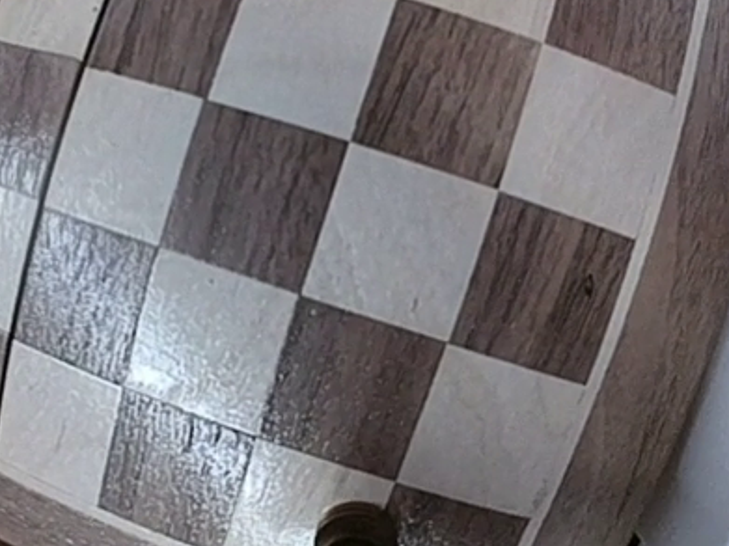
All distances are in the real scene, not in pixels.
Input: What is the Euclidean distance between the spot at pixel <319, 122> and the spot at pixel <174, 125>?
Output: 2.9 cm
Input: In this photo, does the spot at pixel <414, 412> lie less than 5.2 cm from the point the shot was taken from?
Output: no
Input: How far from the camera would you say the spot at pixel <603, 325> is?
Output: 11.9 cm
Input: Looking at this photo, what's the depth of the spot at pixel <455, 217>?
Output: 11.8 cm
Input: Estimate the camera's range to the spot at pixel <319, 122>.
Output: 11.7 cm
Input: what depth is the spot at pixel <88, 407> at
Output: 12.4 cm
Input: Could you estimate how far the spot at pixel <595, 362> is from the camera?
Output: 12.0 cm
